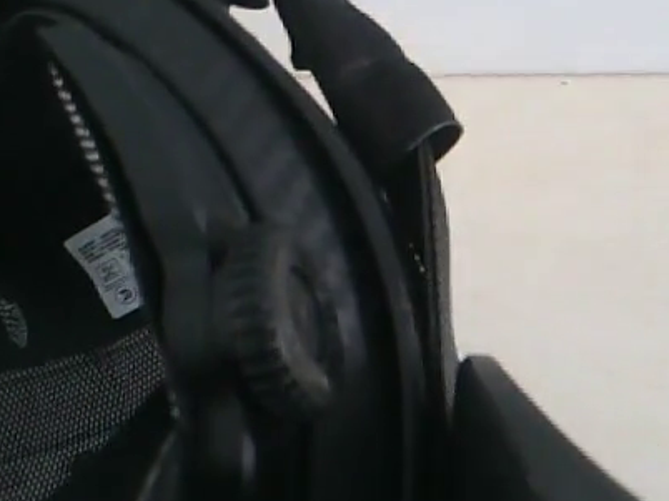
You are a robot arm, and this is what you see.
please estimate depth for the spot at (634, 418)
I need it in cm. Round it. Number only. 32
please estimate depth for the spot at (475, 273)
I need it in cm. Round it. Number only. 35
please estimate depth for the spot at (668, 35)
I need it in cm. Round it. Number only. 35
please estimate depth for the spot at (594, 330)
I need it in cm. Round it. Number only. 34
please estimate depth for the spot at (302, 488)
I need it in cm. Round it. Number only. 9
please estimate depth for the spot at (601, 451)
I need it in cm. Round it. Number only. 32
